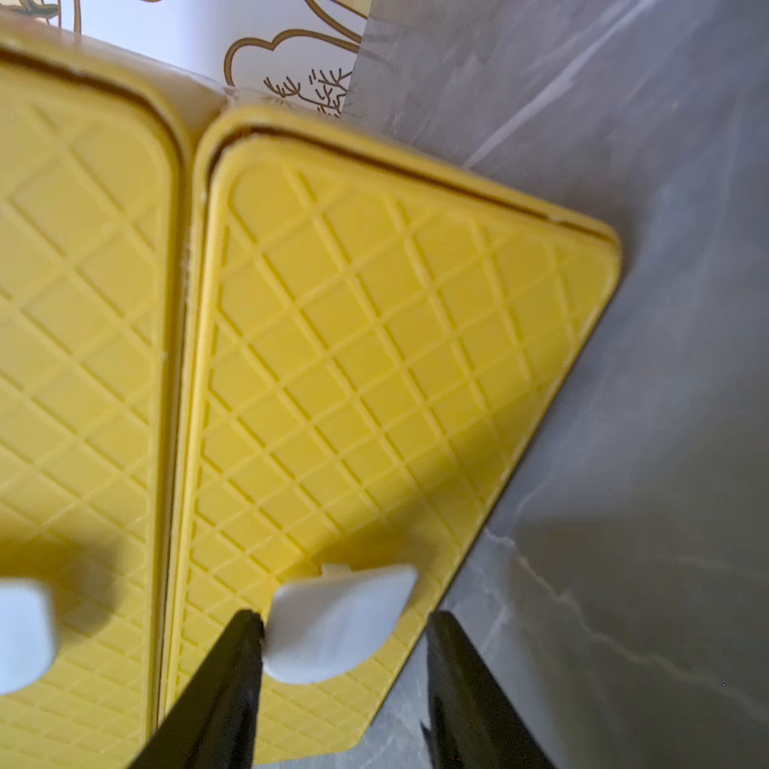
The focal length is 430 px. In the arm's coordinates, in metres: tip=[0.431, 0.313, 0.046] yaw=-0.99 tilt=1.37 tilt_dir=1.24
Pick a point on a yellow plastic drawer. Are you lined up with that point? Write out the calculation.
Yellow plastic drawer: at (401, 295)
Spot straight below the gripper: (338, 634)
Error right in the picture ≈ 0.048 m
Error up in the picture ≈ 0.050 m
Picture right, in the arm's axes = (cos(yaw), sin(yaw)) = (cos(-0.99), sin(-0.99)) = (0.549, -0.836)
Picture up, in the arm's axes = (-sin(yaw), cos(yaw)) = (0.836, 0.549)
Move = error right * picture right + error up * picture up = 0.048 * (0.549, -0.836) + 0.050 * (0.836, 0.549) = (0.068, -0.013) m
New position = tip + move = (0.431, 0.313) + (0.068, -0.013) = (0.499, 0.300) m
Length of the move = sqrt(0.068^2 + (-0.013)^2) = 0.069 m
Lined up (within 0.02 m)? 0.069 >= 0.02, so no
